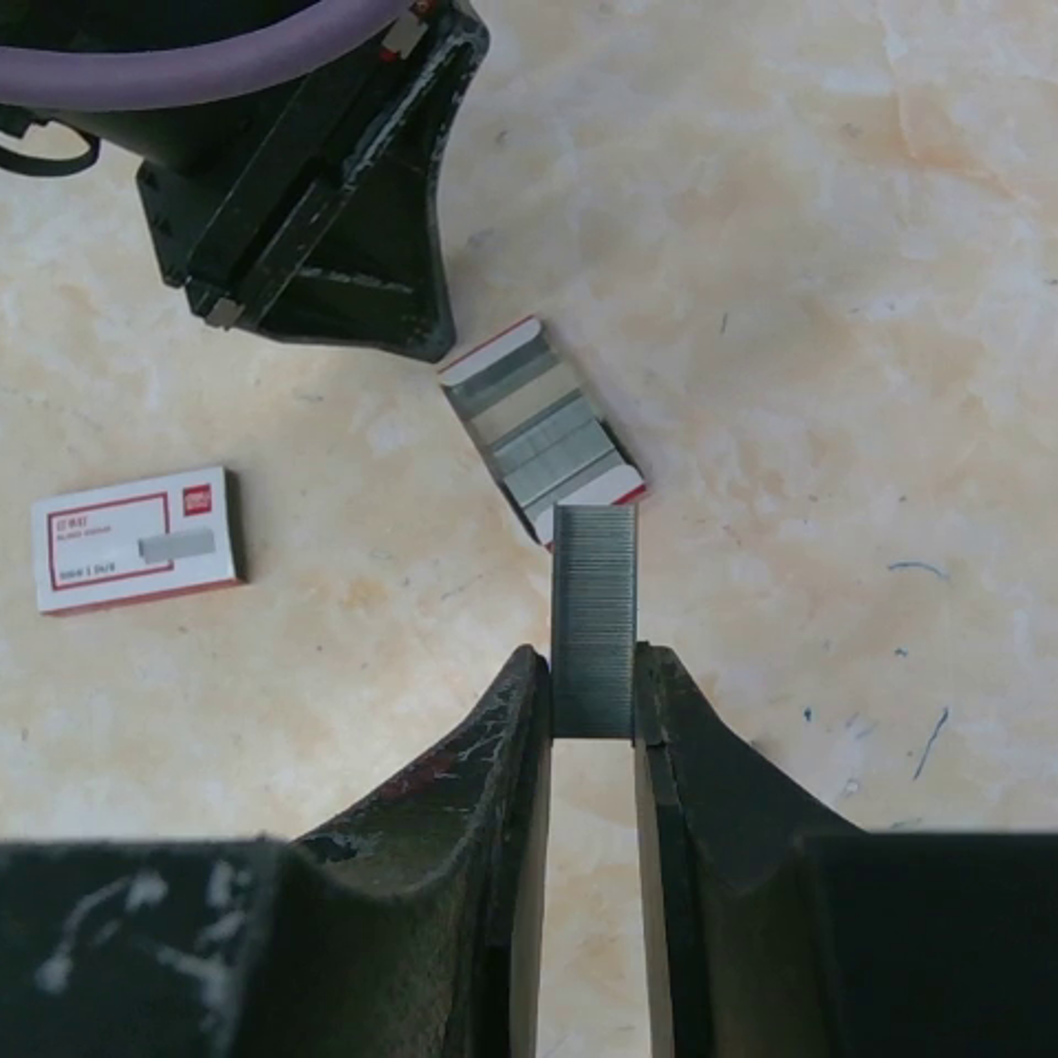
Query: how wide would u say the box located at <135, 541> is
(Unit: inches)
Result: That'd be about 1.6 in.
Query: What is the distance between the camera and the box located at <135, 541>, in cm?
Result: 31.5 cm, roughly.
